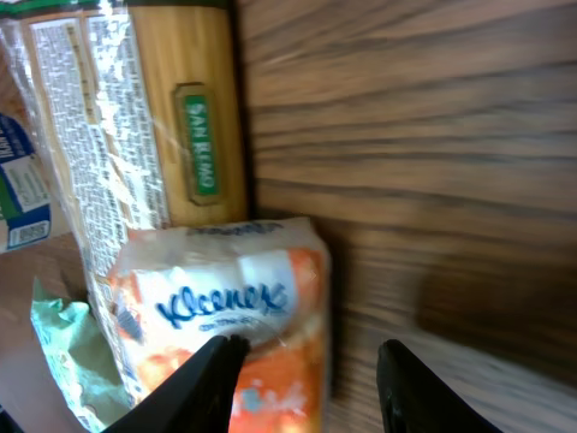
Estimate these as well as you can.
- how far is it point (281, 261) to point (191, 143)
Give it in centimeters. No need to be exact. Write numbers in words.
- Four centimetres.
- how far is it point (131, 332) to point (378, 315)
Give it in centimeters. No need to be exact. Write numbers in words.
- Seven centimetres.
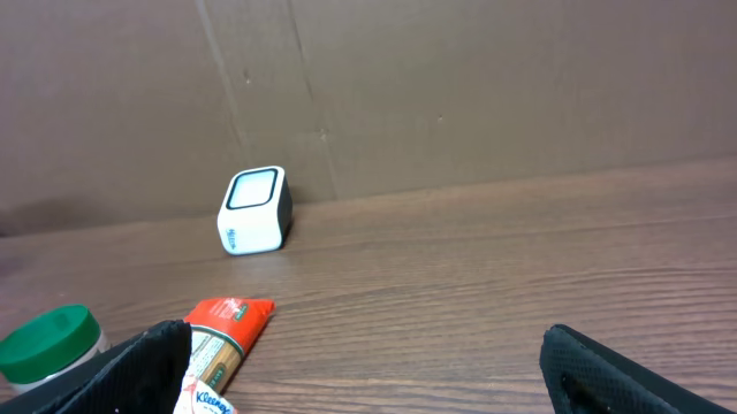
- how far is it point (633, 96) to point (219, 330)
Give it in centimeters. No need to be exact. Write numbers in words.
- Sixty-one centimetres.
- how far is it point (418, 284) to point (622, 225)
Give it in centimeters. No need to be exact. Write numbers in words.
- Twenty-five centimetres.
